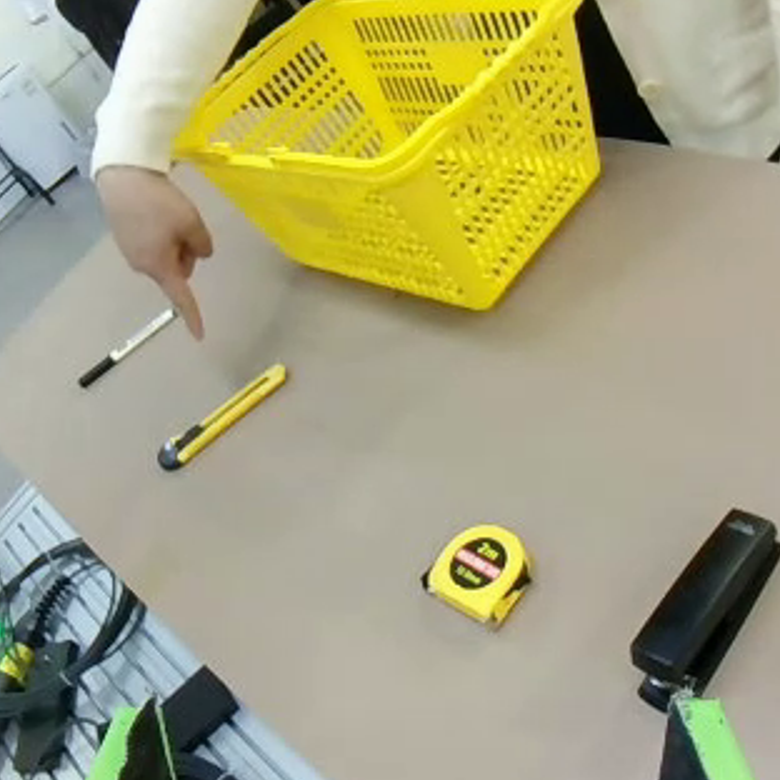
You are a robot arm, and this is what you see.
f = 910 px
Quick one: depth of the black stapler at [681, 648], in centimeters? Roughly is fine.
45

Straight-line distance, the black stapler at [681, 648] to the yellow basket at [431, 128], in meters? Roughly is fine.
0.37

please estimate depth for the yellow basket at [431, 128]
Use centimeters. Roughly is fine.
59

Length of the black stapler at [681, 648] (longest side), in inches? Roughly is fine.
5

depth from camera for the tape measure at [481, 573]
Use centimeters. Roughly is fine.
57

